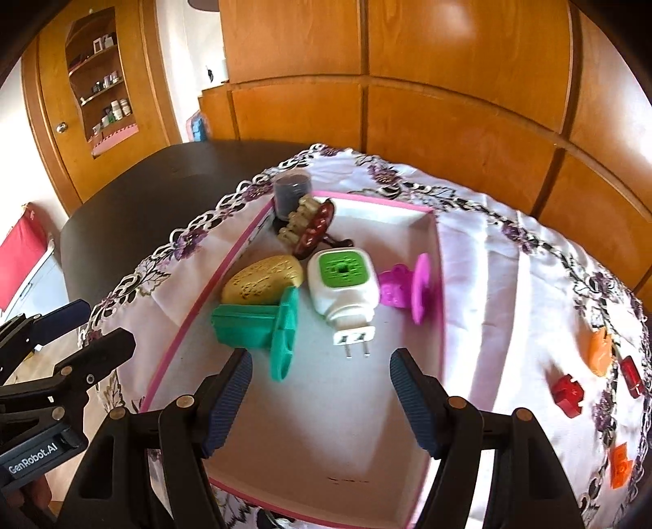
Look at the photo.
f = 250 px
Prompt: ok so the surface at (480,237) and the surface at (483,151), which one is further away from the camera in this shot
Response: surface at (483,151)

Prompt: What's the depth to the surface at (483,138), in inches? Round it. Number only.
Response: 12

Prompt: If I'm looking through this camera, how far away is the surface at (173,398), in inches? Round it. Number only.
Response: 6

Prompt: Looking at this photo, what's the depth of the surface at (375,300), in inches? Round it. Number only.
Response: 7

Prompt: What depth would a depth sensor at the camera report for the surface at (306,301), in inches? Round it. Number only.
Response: 9

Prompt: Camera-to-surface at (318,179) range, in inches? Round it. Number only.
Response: 15

